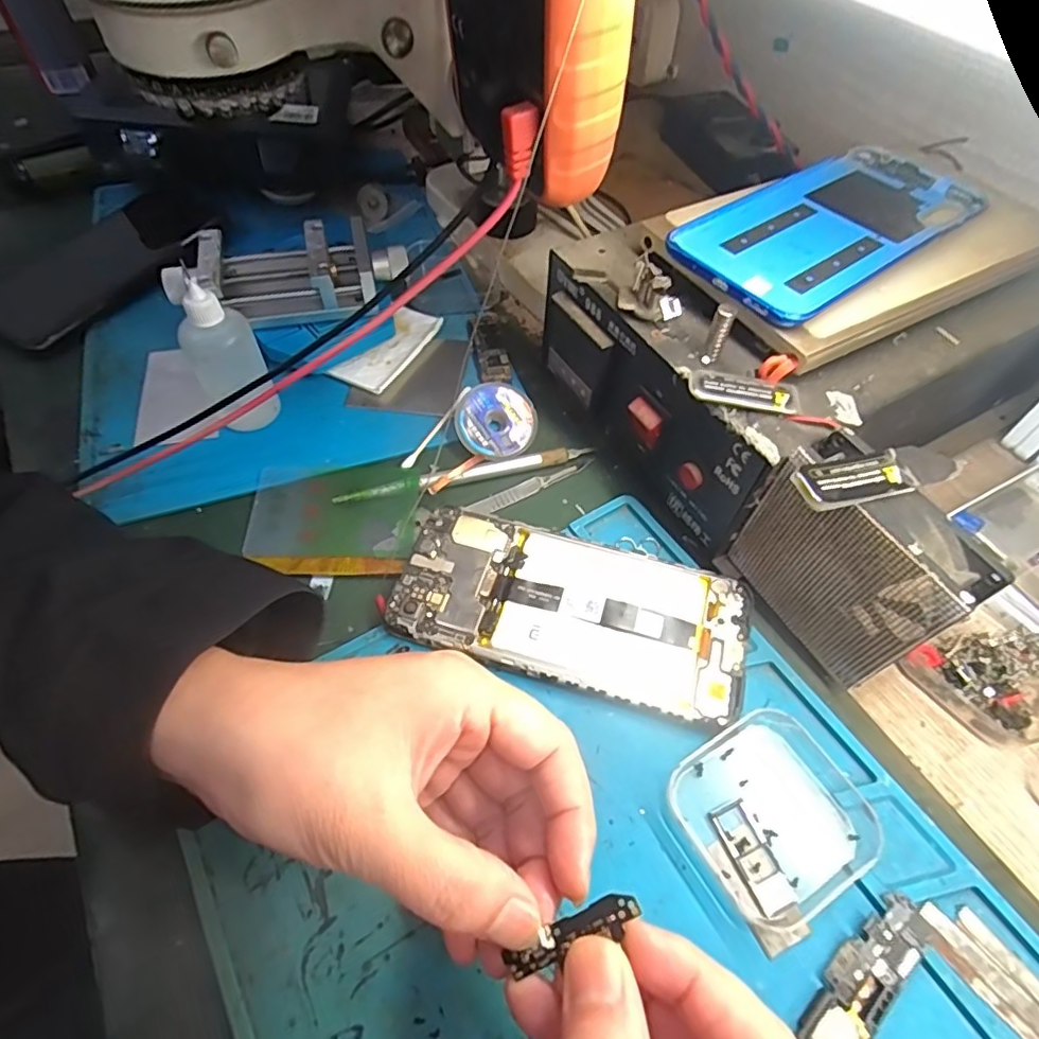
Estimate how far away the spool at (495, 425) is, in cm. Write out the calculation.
Edge pixels: (452, 420), (538, 420)
Real span parallel to the image plane: about 4.9 cm
Span in the image = 538 - 452 = 86 px
Focal length: about 610 px
Depth = focal length * real span / span in the image = 610 * 4.9 / 86 = 34.8 cm
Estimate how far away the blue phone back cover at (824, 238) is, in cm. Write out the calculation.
Edge pixels: (666, 248), (985, 200)
Real span parallel to the image plane: about 15.6 cm
Span in the image = sqrt((985 - 666)^2 + (248 - 200)^2) = 323 px
Depth = focal length * real span / span in the image = 610 * 15.6 / 323 = 29.5 cm
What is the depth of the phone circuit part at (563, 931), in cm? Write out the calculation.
Edge pixels: (509, 971), (639, 904)
Real span parallel to the image plane: about 4.2 cm
Span in the image = sqrt((639 - 509)^2 + (971 - 904)^2) = 146 px
Depth = focal length * real span / span in the image = 610 * 4.2 / 146 = 17.5 cm
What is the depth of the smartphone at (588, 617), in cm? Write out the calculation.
Edge pixels: (402, 570), (745, 668)
Real span parallel to the image plane: about 16.7 cm
Span in the image = sqrt((745 - 402)^2 + (668 - 570)^2) = 357 px
Depth = focal length * real span / span in the image = 610 * 16.7 / 357 = 28.5 cm
